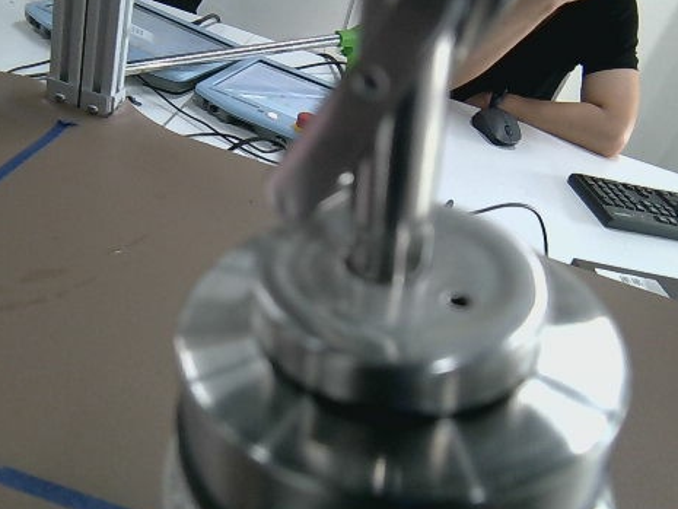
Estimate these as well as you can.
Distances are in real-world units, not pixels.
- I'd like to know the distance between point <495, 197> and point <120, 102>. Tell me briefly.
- About 565 mm, straight-line.
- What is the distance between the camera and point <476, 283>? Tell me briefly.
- About 136 mm.
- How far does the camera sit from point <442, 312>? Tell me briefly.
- Maybe 129 mm.
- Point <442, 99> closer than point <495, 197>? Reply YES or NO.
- YES
